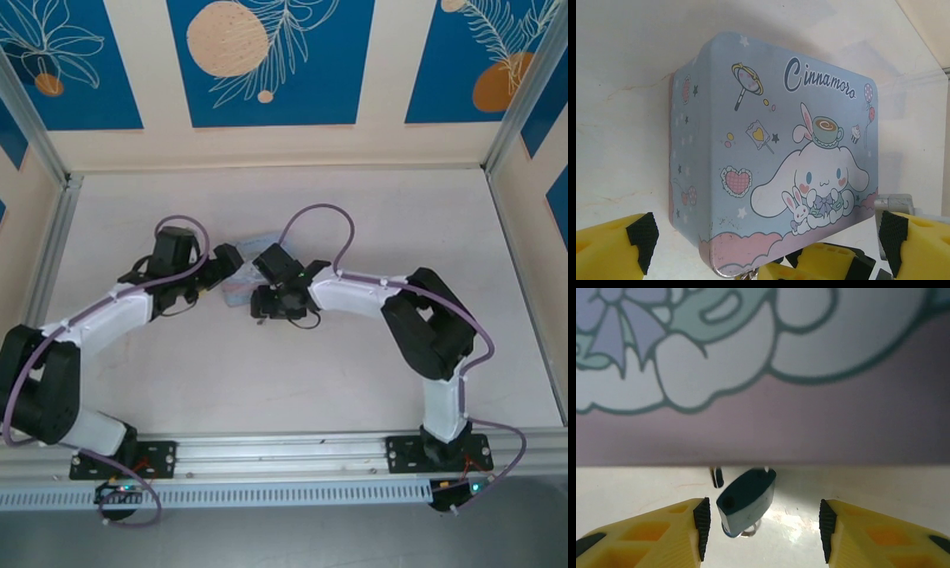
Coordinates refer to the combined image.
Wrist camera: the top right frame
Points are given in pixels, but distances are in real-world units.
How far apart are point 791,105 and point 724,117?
0.048 metres

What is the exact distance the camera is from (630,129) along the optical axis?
0.155 meters

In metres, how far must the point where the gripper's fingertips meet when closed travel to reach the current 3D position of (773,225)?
0.043

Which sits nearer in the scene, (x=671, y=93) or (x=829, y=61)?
(x=671, y=93)

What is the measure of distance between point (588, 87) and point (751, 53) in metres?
0.104

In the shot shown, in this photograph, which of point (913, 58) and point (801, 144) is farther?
point (913, 58)

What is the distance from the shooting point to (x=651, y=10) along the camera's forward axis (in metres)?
0.165

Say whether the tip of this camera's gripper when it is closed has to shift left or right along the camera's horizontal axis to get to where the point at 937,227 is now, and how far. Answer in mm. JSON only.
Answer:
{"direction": "right", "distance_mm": 55}

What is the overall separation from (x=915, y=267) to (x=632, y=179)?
16.1cm

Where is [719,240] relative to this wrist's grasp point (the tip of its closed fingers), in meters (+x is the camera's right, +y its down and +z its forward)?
(-0.023, 0.014, 0.019)

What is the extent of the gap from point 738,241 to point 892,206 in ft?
0.317

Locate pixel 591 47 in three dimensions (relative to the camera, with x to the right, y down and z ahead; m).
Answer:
(-0.108, -0.058, 0.143)

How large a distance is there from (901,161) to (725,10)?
0.407m

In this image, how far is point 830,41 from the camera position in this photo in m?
0.300

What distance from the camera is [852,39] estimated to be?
33.6 centimetres

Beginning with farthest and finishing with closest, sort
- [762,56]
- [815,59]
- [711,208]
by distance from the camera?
1. [815,59]
2. [762,56]
3. [711,208]

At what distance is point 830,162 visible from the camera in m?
0.167

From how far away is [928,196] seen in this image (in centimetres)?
53.1

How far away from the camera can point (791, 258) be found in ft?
0.729

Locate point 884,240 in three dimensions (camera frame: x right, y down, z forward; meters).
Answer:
(0.049, 0.041, 0.092)

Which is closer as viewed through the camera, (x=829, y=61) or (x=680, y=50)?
(x=680, y=50)

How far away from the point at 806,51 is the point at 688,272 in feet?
0.831

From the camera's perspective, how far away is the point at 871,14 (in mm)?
374

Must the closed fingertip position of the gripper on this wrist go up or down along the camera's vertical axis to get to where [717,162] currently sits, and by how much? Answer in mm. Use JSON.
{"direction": "up", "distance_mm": 23}

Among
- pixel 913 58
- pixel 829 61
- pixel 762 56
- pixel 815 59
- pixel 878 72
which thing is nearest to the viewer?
pixel 762 56

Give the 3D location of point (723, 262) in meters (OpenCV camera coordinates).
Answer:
(-0.020, 0.061, 0.114)

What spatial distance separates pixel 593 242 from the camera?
0.070 metres
